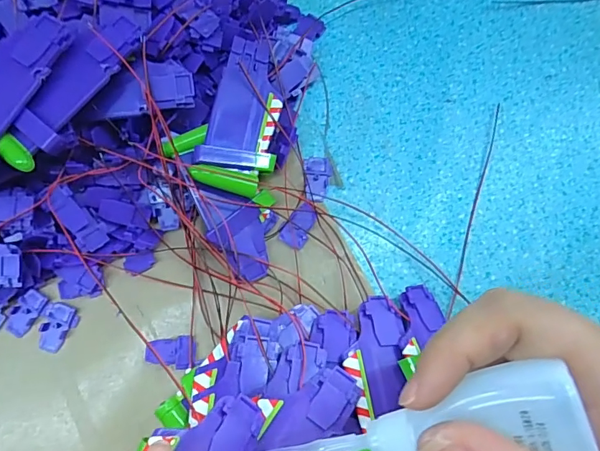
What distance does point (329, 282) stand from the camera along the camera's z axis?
0.26m

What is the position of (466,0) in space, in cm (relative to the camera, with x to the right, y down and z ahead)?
(11.1, -15.0, 29.7)

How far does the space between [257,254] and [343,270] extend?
0.05 m

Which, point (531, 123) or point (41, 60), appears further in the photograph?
point (531, 123)

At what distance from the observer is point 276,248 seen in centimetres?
26.7

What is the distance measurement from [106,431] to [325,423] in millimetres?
129

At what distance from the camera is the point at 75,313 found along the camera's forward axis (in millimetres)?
253

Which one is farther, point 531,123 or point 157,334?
point 531,123

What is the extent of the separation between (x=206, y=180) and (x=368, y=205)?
0.316ft

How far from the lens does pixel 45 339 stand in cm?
24.8

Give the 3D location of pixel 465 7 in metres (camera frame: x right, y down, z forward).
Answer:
(0.110, -0.145, 0.296)

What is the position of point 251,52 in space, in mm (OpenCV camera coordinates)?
(-29, -102, 262)

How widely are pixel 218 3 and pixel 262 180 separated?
0.11 metres

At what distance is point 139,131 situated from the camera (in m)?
0.25

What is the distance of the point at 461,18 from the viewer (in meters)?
0.29

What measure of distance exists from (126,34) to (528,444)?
0.784 feet

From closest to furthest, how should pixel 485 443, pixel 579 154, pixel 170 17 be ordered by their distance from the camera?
pixel 485 443 → pixel 170 17 → pixel 579 154

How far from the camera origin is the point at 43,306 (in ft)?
0.83

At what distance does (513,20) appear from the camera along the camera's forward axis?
0.29 m

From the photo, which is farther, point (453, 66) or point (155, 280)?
point (453, 66)

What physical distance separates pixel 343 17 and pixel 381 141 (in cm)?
8.9

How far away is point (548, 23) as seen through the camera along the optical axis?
29.3cm

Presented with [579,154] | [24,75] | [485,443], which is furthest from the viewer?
[579,154]
